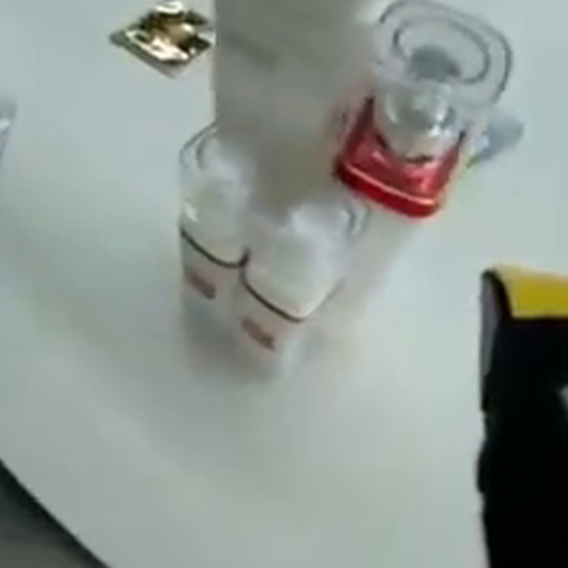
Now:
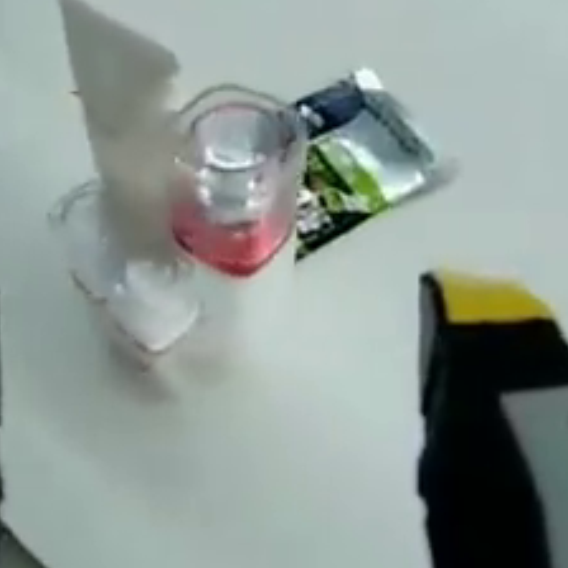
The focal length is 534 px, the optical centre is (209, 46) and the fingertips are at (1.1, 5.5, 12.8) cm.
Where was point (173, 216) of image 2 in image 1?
[339, 150]
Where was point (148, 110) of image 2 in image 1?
[337, 23]
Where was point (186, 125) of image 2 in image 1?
[386, 38]
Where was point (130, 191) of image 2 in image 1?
[276, 128]
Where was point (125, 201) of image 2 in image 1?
[258, 142]
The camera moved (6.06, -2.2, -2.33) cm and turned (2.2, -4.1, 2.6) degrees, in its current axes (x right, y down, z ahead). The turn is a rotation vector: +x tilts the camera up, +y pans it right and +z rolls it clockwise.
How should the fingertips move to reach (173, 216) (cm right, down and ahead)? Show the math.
In image 1: (339, 150)
Lens distortion: small
With the camera's turn undone = (339, 150) rotated by (-2.2, 4.1, -2.6) degrees = (387, 167)
Shift in x = 387 − 173 = 214 px
Pixels from centre = 387 − 209 = 178 px
Depth = (focal length × move right − pixels from centre × move ahead) ÷ shift = (534 × 6.06 − 178 × (-2.33)) ÷ 214 = (3236.04 − (-414.74)) ÷ 214 = 3650.78 ÷ 214 = 17.1 cm
Right of the camera ≈ -1.2 cm
Down from the camera ≈ 5.7 cm
Offset = (right, down, depth) − fingertips = (-1.2, 5.7, 17.1) − (1.1, 5.5, 12.8) = (-2.3, 0.2, 4.3) cm
If I closed now, would that point be between the fingertips? no
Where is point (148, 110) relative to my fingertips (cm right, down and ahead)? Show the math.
In image 1: (337, 23)
Lens distortion: small
With the camera's turn undone = (337, 23) rotated by (-2.2, 4.1, -2.6) degrees = (377, 36)
Shift in x = 377 − 148 = 229 px
Pixels from centre = 377 − 209 = 168 px
Depth = (focal length × move right − pixels from centre × move ahead) ÷ shift = (534 × 6.06 − 168 × (-2.33)) ÷ 229 = (3236.04 − (-391.44)) ÷ 229 = 3627.48 ÷ 229 = 15.8 cm
Right of the camera = (x − centre x) × depth ÷ focal length = (148 − 209) × 15.8 ÷ 534 = -1.8 cm
Down from the camera = (y − centre y) × depth ÷ focal length = (110 − 46) × 15.8 ÷ 534 = 1.9 cm
Offset = (right, down, depth) − fingertips = (-1.8, 1.9, 15.8) − (1.1, 5.5, 12.8) = (-2.9, -3.6, 3.0) cm
If I closed now, would that point be between the fingertips? no
